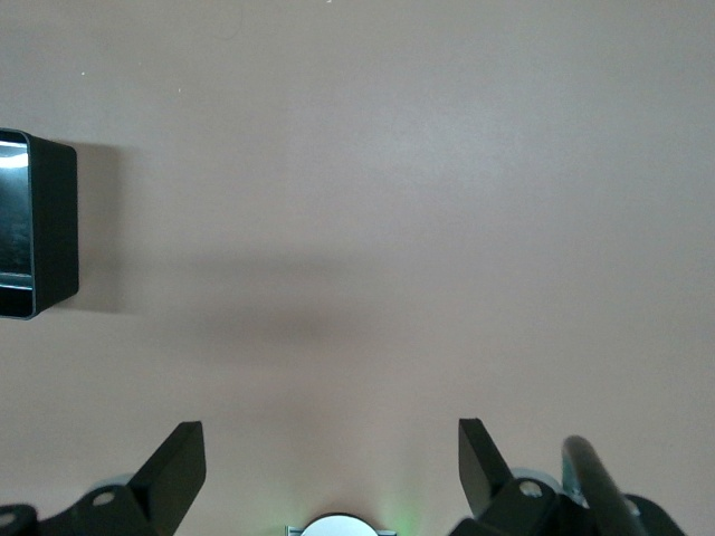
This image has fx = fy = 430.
Question: Need depth of the box at pixel (x=40, y=228) from the camera. Roughly is fine.
Answer: Approx. 55 centimeters

Question: Could you figure out which of pixel (x=165, y=489) and pixel (x=628, y=342) is farther away?
Answer: Pixel (x=628, y=342)

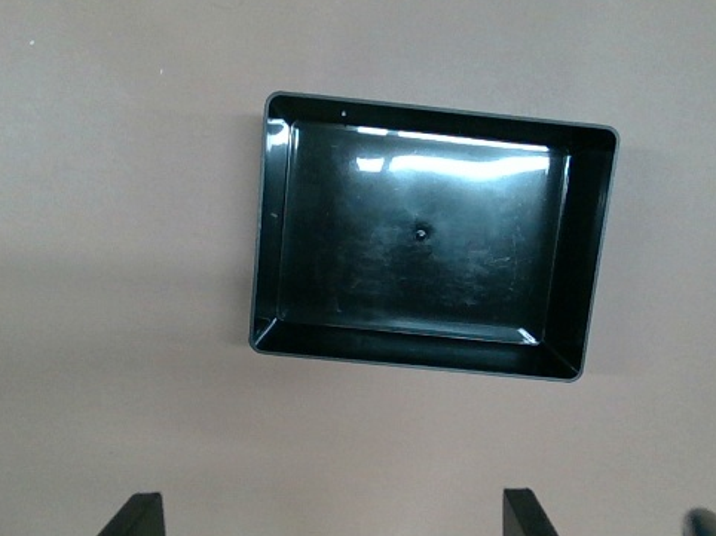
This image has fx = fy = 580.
Question: Need depth of pixel (x=349, y=63) from the camera. Roughly is fine.
Answer: Approx. 61 centimeters

